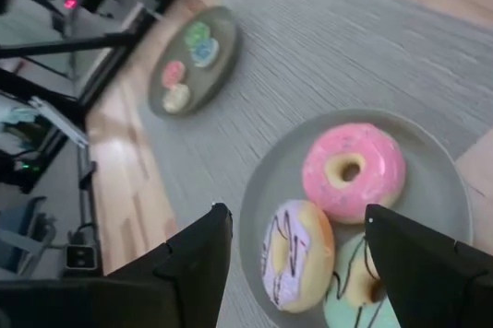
The pink donut located at 174,73 is located 45.0 cm from the end effector's fingertips.
The distance from the fingertips to the pink-iced donut located at 354,162 is 14.5 cm.
Seen from the wrist camera, the light blue donut located at 363,314 is offset from the fingertips by 4.9 cm to the right.
